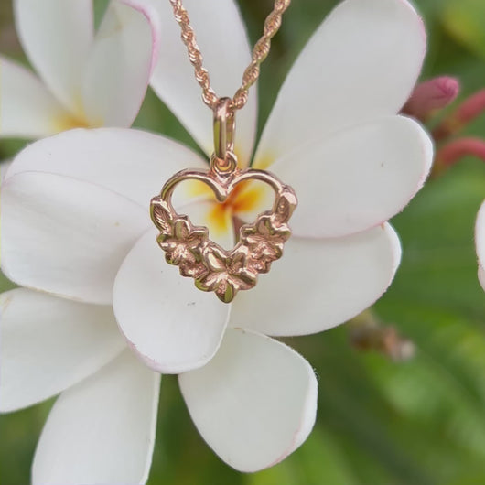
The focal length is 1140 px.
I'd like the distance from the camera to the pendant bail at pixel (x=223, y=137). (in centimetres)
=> It's 14.7cm away.
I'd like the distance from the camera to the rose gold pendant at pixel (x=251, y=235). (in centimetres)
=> It's 14.6cm away.
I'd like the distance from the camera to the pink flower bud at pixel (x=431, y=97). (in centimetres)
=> It's 16.2cm away.
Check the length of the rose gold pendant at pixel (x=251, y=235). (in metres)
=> About 0.026m, I think.
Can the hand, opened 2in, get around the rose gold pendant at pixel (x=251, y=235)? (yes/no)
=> Yes
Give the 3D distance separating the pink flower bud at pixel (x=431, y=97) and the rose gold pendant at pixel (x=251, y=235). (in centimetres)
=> That's roughly 3.6cm.
